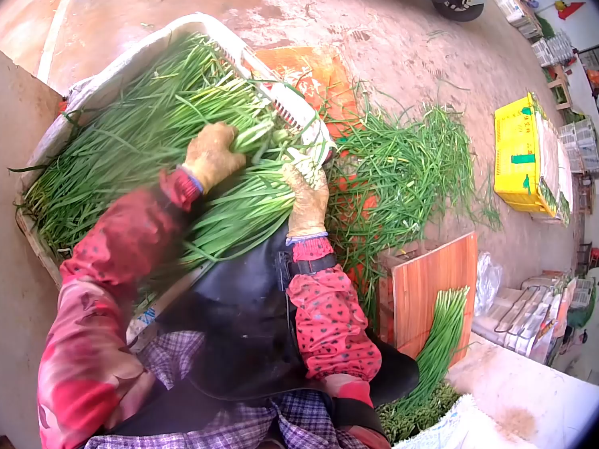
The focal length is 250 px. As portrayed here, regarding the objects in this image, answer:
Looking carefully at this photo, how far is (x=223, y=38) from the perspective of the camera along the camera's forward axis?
1.348 ft

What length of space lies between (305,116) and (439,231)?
0.913 metres

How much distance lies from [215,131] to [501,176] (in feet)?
5.162

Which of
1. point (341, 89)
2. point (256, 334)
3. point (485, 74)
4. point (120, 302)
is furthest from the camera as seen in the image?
point (485, 74)

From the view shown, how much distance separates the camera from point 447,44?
1064 mm

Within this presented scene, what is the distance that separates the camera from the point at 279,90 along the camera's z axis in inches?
17.59

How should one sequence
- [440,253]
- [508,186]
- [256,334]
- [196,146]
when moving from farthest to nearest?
[508,186] > [440,253] > [256,334] > [196,146]

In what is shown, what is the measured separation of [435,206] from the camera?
1.004 meters

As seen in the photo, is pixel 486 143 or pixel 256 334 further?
pixel 486 143

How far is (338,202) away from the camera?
2.765 ft

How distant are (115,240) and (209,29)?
1.593ft

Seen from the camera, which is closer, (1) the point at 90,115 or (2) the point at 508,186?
(1) the point at 90,115

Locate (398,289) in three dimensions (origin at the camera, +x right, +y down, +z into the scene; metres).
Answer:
(0.268, 0.176, 0.609)

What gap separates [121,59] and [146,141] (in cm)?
21.5

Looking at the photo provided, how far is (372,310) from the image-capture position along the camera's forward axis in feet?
3.057

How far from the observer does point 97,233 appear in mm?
235

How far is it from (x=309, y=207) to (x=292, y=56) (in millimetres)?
749

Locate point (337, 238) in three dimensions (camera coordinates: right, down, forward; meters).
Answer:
(0.132, 0.048, 0.839)

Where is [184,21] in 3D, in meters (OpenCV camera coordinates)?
(-0.243, -0.447, 0.356)

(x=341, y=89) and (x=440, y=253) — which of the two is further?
(x=341, y=89)

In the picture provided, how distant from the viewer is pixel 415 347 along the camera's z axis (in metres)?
0.668

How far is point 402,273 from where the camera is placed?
0.612 metres

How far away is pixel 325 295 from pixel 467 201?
3.831ft
